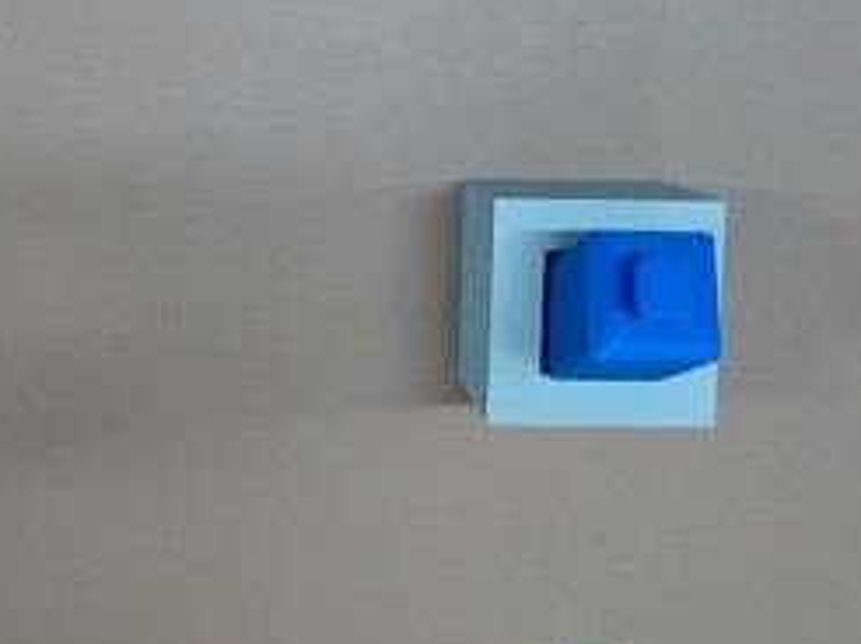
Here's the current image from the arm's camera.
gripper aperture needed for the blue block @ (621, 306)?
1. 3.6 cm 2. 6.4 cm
2. 6.4 cm
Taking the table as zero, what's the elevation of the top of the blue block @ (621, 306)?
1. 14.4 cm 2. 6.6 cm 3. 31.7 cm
1. 14.4 cm
